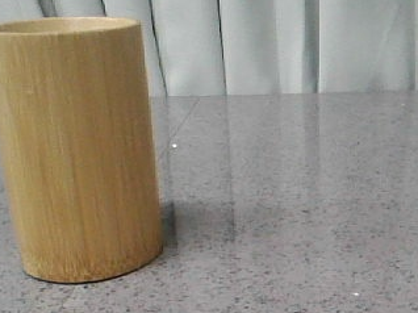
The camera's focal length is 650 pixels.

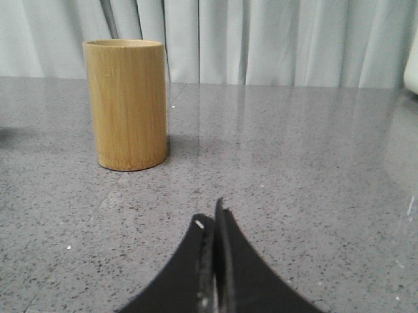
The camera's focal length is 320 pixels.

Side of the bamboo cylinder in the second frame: left.
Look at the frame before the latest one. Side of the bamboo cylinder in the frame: left.
